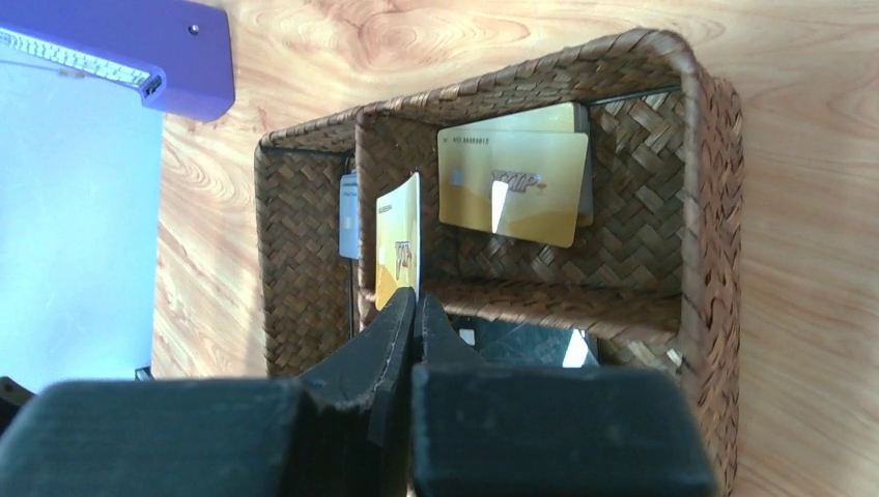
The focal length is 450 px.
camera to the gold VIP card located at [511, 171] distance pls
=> Its depth is about 0.231 m.
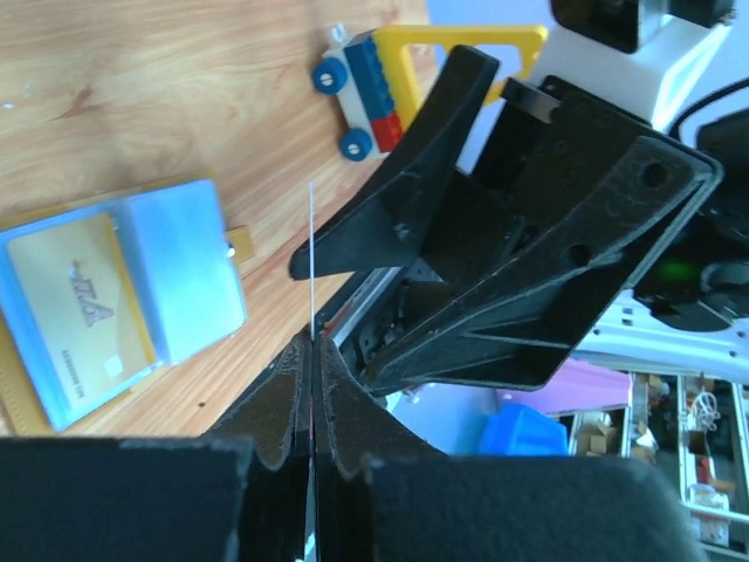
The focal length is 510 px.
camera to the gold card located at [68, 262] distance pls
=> Its depth is about 0.238 m.
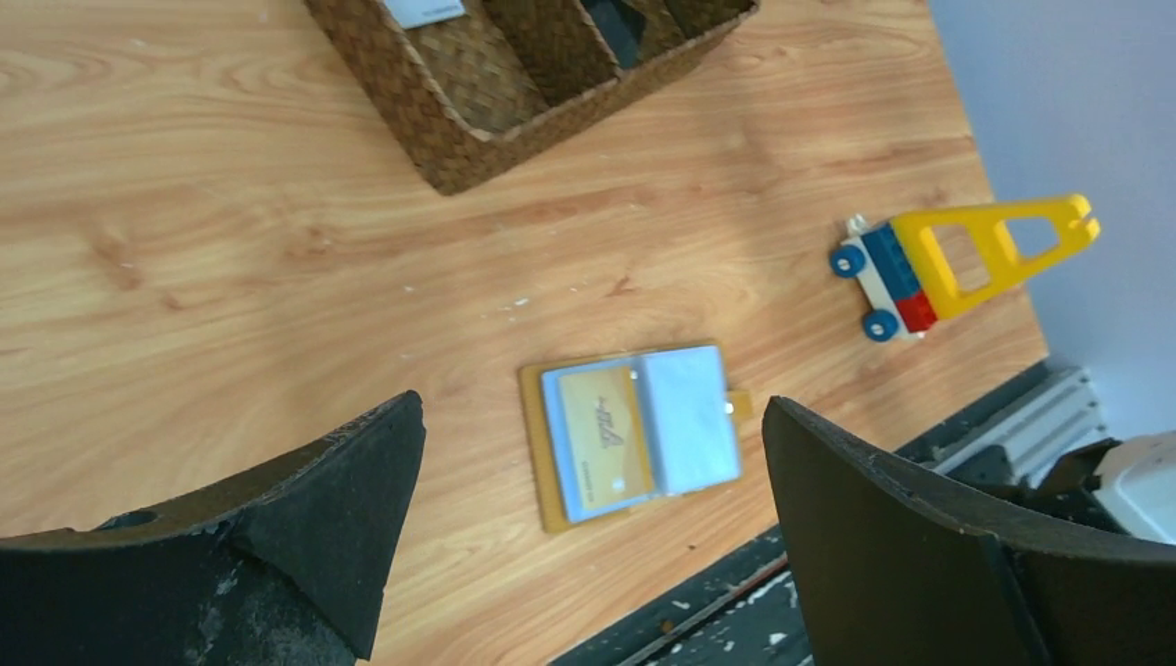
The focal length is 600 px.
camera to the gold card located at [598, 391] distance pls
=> Its depth is about 0.387 m.
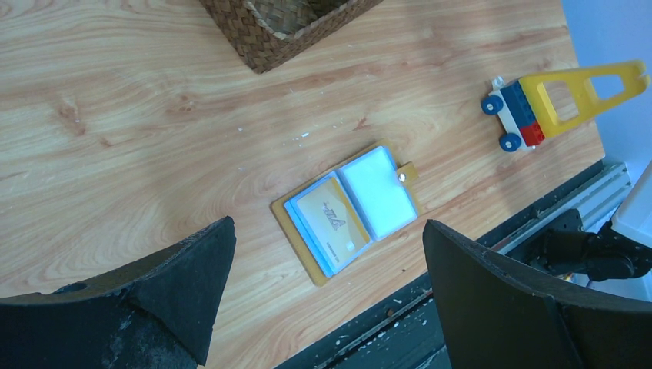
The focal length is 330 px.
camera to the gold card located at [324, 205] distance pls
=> Its depth is about 0.357 m.
